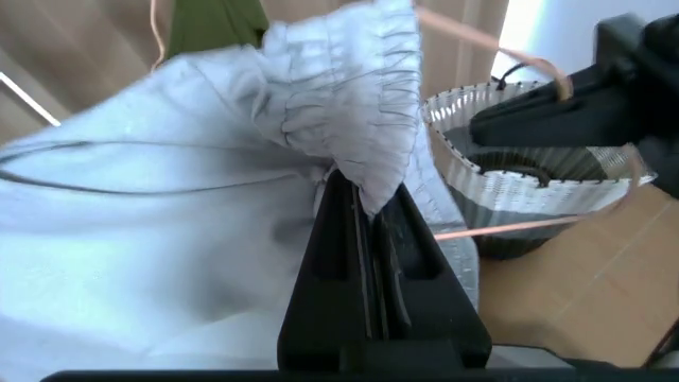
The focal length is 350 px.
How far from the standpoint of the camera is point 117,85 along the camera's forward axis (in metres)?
0.647
